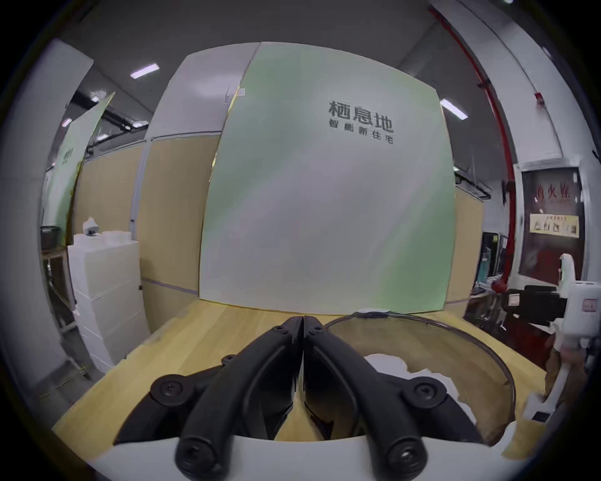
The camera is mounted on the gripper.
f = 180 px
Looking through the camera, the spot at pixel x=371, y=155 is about 63.2 cm away.
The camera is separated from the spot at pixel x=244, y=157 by 58.7 cm.
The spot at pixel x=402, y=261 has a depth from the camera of 65.7 cm.
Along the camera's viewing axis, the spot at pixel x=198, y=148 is 58.0 cm out.
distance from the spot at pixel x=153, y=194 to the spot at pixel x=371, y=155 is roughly 93.4 cm
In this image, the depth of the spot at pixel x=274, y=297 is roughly 61.7 cm.
